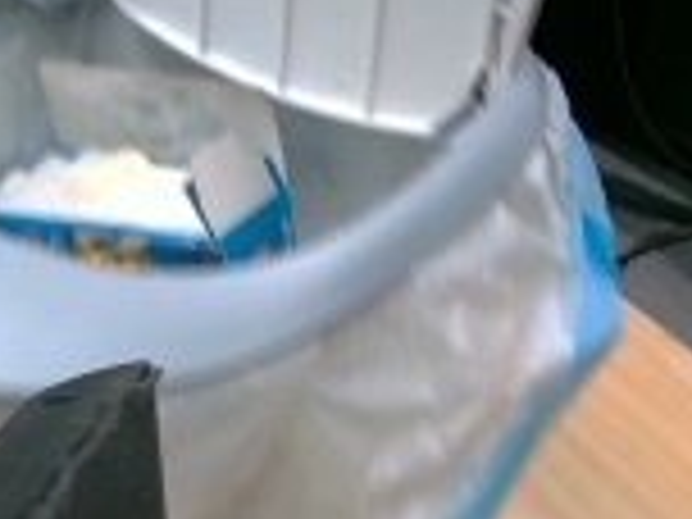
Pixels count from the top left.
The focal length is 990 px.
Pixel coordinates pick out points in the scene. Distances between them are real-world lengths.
Q1. Can you measure the spot at pixel x=289, y=243 to the spot at pixel x=589, y=439?
A1. 24.0 cm

Q2. Which sits closer to the camera, the spot at pixel x=621, y=29 or the spot at pixel x=311, y=507, in this frame?
A2. the spot at pixel x=311, y=507

Q3. Of the spot at pixel x=589, y=439 and the spot at pixel x=179, y=6, is the latter farther from the camera? (yes/no)
A3. no

Q4. what is the distance from camera to the spot at pixel x=289, y=243 minus the distance to the spot at pixel x=525, y=166
A4. 8.5 cm

Q5. Distance of the spot at pixel x=621, y=29 relative to the spot at pixel x=311, y=507?
A5. 168.9 cm

Q6. The spot at pixel x=316, y=293 is less than 10 cm from camera, true? (yes/no)
A6. no

Q7. dist the spot at pixel x=525, y=166 to the spot at pixel x=179, y=6?
A7. 14.0 cm

